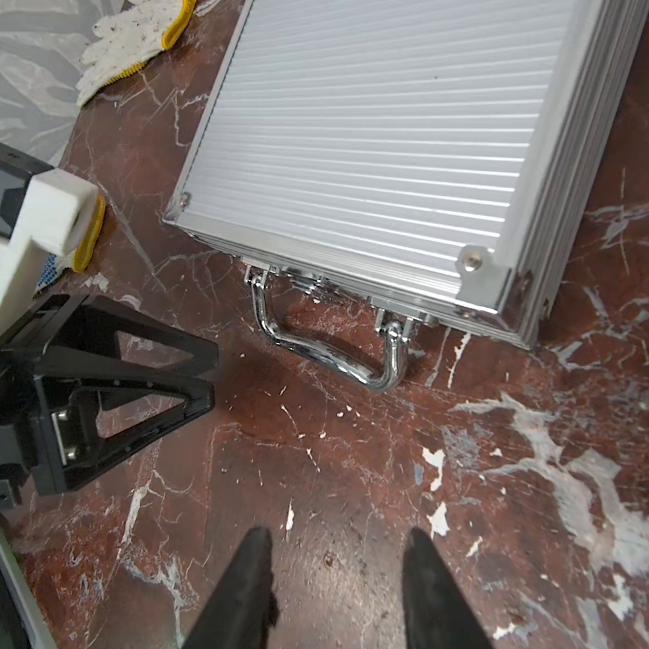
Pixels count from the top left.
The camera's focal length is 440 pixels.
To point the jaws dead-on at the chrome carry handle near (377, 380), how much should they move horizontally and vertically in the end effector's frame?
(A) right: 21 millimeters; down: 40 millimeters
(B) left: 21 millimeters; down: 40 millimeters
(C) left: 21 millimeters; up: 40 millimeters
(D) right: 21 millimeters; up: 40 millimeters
A
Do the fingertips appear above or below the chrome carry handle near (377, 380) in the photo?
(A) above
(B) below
B
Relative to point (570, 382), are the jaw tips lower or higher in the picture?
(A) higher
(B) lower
B
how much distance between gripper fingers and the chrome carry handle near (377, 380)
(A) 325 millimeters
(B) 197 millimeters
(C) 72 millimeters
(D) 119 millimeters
D
